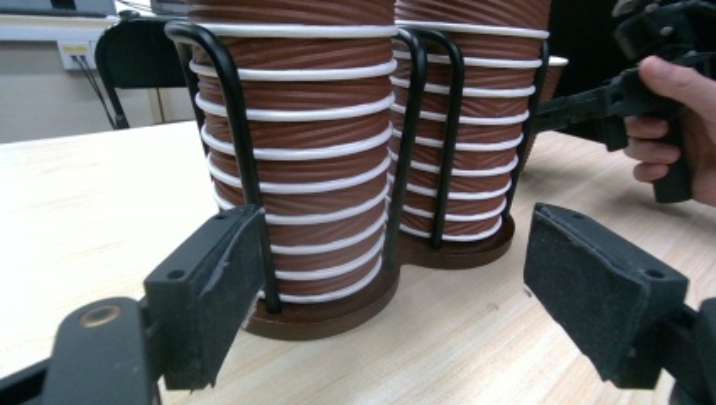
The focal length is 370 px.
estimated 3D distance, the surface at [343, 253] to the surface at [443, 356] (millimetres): 64
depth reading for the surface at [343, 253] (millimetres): 166
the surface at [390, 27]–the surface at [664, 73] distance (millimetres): 221
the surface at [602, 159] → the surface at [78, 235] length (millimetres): 506
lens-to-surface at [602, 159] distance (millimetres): 423
